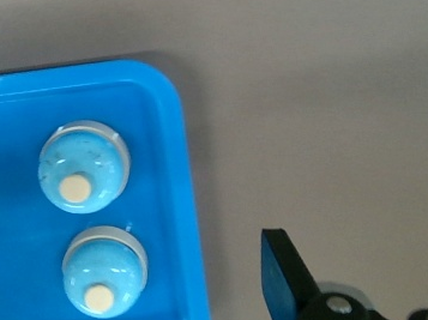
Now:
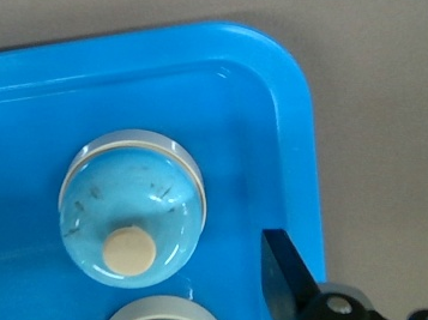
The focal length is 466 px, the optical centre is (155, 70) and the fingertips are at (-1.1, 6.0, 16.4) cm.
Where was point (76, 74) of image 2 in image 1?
[49, 87]
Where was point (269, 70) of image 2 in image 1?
[156, 88]
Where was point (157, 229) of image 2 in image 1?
[92, 176]
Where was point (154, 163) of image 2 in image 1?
[92, 139]
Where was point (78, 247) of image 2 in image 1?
[47, 186]
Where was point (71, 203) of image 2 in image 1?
[44, 161]
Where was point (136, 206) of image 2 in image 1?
[80, 163]
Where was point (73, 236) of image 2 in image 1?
[45, 180]
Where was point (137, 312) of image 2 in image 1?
[87, 233]
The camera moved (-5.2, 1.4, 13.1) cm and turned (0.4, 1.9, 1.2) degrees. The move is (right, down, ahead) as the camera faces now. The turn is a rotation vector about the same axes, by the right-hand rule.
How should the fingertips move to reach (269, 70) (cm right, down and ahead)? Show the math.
Same point in image 1: (156, 88)
Lens distortion: small
With the camera's turn undone = (156, 88) rotated by (-0.4, -1.9, -1.2) degrees = (141, 91)
Parallax in x = 141 - 269 = -128 px
Pixels from centre = 141 - 155 = -14 px
Depth = (focal length * move right - pixels from centre * move ahead) / parallax = (466 * (-5.2) - (-14) * 13.1) / (-128) = (-2423.2 - (-183.4)) / (-128) = -2239.8 / (-128) = 17.5 cm
Right of the camera = (x - centre x) * depth / focal length = (269 - 155) * 17.5 / 466 = 4.3 cm
Down from the camera = (y - centre y) * depth / focal length = (70 - 70) * 17.5 / 466 = 0.0 cm
Offset = (right, down, depth) - fingertips = (4.3, 0.0, 17.5) - (-1.1, 6.0, 16.4) = (5.4, -6.0, 1.1) cm
Between the fingers? no
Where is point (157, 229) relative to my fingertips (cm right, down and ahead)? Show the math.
Same point in image 1: (92, 176)
Lens distortion: small
With the camera's turn undone = (92, 176) rotated by (-0.4, -1.9, -1.2) degrees = (78, 181)
Parallax in x = 78 - 157 = -79 px
Pixels from centre = 78 - 155 = -77 px
Depth = (focal length * move right - pixels from centre * move ahead) / parallax = (466 * (-5.2) - (-77) * 13.1) / (-79) = (-2423.2 - (-1008.7)) / (-79) = -1414.5 / (-79) = 17.9 cm
Right of the camera = (x - centre x) * depth / focal length = (157 - 155) * 17.9 / 466 = 0.1 cm
Down from the camera = (y - centre y) * depth / focal length = (229 - 70) * 17.9 / 466 = 6.1 cm
Offset = (right, down, depth) - fingertips = (0.1, 6.1, 17.9) - (-1.1, 6.0, 16.4) = (1.2, 0.1, 1.5) cm
Between the fingers? maybe
